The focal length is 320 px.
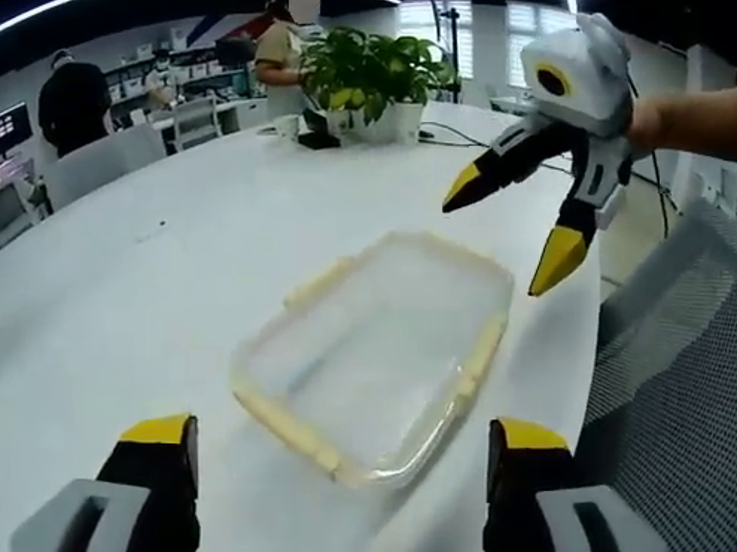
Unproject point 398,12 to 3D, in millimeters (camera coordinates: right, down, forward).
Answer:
(686, -5000, 4433)

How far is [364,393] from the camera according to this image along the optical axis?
0.687ft

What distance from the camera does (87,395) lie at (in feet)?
0.58

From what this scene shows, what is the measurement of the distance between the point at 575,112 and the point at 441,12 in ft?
7.46

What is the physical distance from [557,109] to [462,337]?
0.644 feet

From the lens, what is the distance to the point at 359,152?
0.69 metres

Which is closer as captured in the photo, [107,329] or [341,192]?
[107,329]

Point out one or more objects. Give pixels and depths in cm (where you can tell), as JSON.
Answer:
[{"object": "large white round table", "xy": [142, 295], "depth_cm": 28.8}, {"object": "potted plant", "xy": [372, 72], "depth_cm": 62.8}, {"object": "grey mesh chair", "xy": [685, 384]}, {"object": "white counter", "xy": [97, 310], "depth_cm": 26.3}]

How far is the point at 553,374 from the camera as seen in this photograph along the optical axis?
0.705 ft

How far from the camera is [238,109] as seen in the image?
2.62 meters

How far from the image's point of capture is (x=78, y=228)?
1.493 feet

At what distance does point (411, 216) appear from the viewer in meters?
0.42

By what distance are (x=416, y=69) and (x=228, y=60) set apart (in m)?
4.14

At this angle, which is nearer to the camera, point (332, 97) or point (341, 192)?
point (341, 192)

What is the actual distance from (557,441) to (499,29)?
567.2cm

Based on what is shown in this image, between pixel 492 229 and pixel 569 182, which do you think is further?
pixel 569 182

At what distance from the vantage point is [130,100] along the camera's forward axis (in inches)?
130.81

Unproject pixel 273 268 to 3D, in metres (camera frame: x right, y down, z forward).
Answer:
(-0.101, -0.008, 0.326)
